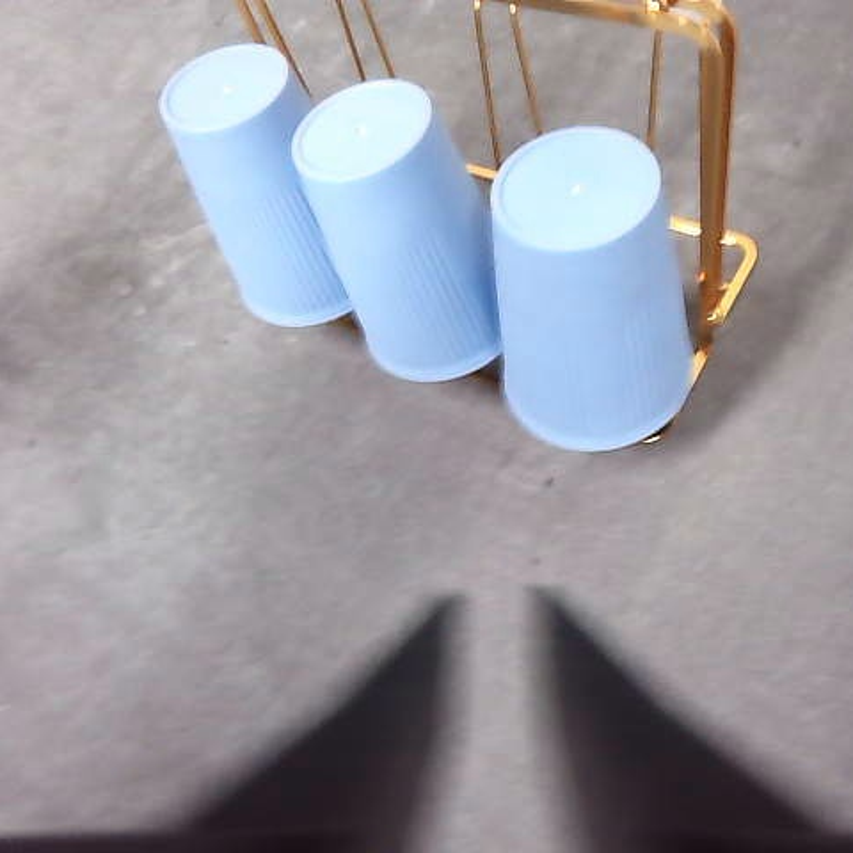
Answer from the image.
[INFO] the holder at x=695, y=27 lateral offset from jaws: right: 0.06 m
[INFO] tool tip to the holder along axis: 0.18 m
[INFO] the holder up/down offset (gripper frame): up: 0.10 m
